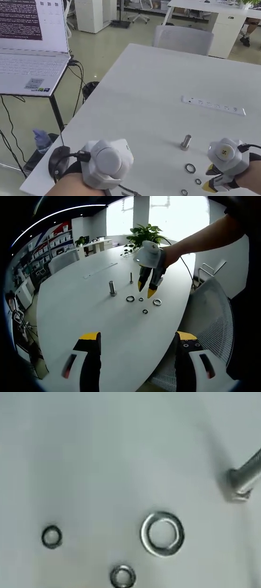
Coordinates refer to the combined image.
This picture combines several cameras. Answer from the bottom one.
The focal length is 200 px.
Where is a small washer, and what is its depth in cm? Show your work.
Location: (121, 577)
Edges: (109, 577), (136, 577)
Span in the image = 136 - 109 = 27 px
Real span ≈ 1.9 cm
Depth = focal length · real span / span in the image = 200 · 1.9 / 27 = 14.1 cm
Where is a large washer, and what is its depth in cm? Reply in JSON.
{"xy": [164, 534], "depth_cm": 15.0}
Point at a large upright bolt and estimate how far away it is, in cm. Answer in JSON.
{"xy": [254, 470], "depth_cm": 11.9}
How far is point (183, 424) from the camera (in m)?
0.18
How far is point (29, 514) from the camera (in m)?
0.16
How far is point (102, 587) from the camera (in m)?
0.14
